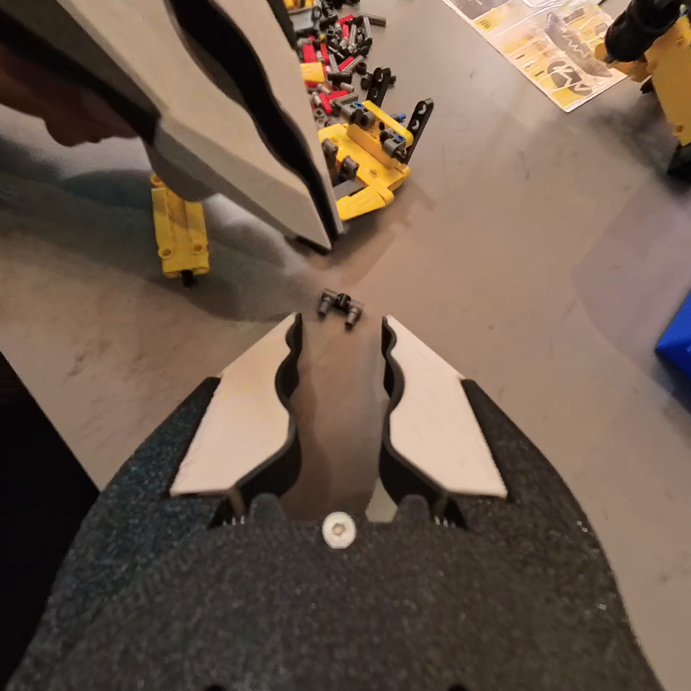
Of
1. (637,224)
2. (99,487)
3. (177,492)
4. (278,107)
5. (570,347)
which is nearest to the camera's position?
(177,492)

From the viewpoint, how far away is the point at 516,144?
0.707 feet

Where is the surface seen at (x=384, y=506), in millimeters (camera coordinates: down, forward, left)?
(78, 140, -19)

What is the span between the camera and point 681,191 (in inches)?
8.63

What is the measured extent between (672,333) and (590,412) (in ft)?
0.239

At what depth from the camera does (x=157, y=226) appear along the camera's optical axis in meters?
0.158

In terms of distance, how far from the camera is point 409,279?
0.176 metres

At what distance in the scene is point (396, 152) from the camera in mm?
165

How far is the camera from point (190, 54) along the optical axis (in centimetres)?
8.0

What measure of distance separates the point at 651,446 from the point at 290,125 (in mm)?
240

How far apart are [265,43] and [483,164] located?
169 millimetres

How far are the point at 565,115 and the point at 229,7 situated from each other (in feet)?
0.868

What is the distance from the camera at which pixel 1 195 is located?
16.2cm

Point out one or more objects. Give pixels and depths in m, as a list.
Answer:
- booklet [542,48]: 0.246 m
- yellow panel [181,228]: 0.164 m
- grey table [486,299]: 0.177 m

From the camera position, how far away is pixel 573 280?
18.8 centimetres

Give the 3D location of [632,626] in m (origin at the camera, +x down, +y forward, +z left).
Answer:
(0.132, 0.137, -0.135)

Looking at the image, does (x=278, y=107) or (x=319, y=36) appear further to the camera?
(x=319, y=36)

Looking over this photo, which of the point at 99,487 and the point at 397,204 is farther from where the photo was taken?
the point at 397,204
